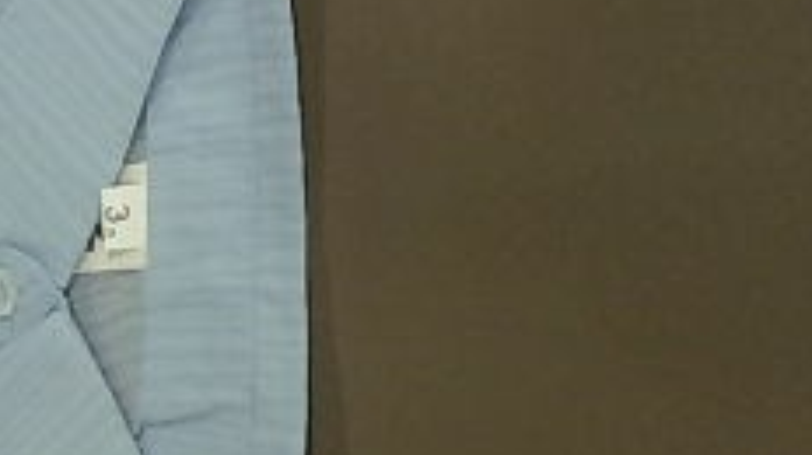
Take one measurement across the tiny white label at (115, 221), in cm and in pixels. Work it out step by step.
True span ≈ 2.2 cm
Endpoints: (115, 180), (115, 271)
Span in the image = 271 - 180 = 91 px
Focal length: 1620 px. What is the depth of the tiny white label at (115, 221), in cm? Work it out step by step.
Distance from the camera = focal length × true span / span in the image = 1620 × 2.2 / 91 = 39.2 cm
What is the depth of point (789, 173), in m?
0.32
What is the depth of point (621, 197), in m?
0.33
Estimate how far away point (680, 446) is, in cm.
32.1
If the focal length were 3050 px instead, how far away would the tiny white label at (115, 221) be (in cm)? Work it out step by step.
Distance from the camera = focal length × true span / span in the image = 3050 × 2.2 / 91 = 73.7 cm
